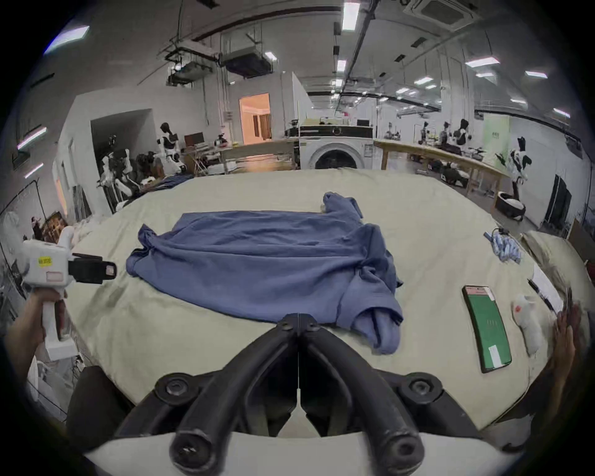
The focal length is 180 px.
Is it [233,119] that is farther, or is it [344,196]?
[233,119]

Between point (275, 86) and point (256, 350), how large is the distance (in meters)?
6.931

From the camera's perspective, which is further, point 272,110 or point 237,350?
point 272,110

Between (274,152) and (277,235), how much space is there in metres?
1.398

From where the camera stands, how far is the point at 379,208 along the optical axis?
18.84 inches

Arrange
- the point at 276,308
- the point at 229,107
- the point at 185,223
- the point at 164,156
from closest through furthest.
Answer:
the point at 276,308 → the point at 185,223 → the point at 164,156 → the point at 229,107

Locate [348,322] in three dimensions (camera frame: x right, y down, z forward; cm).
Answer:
(6.3, 10.3, 19.5)

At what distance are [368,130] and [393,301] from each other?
1.369 metres

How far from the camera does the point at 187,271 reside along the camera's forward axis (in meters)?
0.289

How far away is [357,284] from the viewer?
231 millimetres

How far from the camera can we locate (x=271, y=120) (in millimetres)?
5281

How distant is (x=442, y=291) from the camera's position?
0.733ft

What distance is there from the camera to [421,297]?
0.729 feet

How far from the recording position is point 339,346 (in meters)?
0.079

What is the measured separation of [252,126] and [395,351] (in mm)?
7165

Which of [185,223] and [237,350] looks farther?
[185,223]

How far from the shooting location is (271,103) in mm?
4934

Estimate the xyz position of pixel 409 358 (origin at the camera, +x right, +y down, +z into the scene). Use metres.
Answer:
(0.137, 0.146, 0.153)

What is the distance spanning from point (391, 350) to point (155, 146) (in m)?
5.764

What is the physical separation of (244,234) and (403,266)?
1.089ft

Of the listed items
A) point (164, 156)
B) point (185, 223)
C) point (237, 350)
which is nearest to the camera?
point (237, 350)

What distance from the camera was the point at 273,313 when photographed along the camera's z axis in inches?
8.64

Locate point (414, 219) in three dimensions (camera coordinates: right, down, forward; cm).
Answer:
(32.7, -5.3, 42.1)
